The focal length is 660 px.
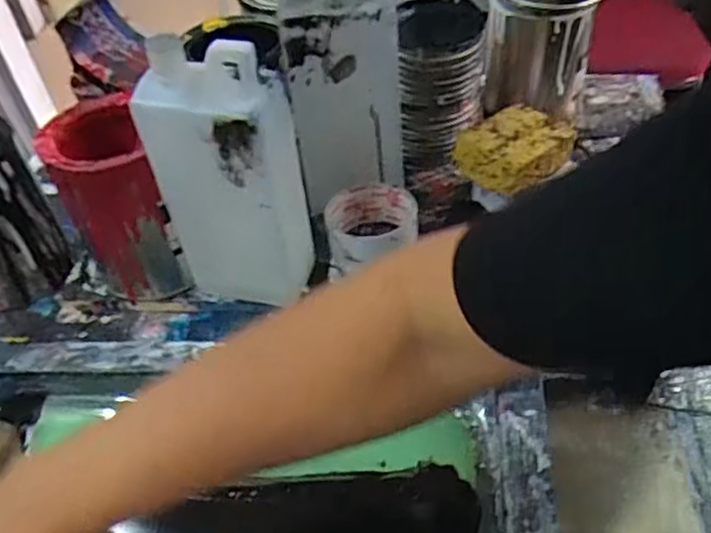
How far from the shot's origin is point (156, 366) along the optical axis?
50.4 cm

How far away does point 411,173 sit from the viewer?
0.697 meters

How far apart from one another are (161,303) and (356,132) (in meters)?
0.233

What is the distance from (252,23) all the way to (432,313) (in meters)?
0.474

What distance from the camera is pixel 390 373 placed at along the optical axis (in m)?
0.321

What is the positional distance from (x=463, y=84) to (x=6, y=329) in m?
0.482

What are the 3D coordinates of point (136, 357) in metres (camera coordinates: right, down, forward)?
(-0.169, 0.071, 0.510)

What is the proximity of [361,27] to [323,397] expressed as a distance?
33.8cm

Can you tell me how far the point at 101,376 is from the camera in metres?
0.509

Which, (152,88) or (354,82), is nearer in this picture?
(152,88)

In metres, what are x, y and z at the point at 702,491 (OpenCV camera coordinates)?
(0.241, 0.156, 0.439)

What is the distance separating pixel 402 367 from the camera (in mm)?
321

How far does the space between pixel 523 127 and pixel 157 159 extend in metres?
0.324

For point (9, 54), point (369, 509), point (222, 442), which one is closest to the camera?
point (222, 442)

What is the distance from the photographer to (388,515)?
1.391 ft

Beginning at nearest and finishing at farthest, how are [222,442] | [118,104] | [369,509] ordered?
[222,442]
[369,509]
[118,104]

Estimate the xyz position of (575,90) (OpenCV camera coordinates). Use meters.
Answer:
(0.245, -0.195, 0.739)

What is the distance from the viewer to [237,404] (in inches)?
12.38

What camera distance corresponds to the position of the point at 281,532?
1.380 ft

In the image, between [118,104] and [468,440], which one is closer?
[468,440]

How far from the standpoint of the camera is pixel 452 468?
1.458ft

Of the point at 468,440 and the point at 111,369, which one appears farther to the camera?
the point at 111,369

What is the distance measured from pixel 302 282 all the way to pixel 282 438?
0.271 metres
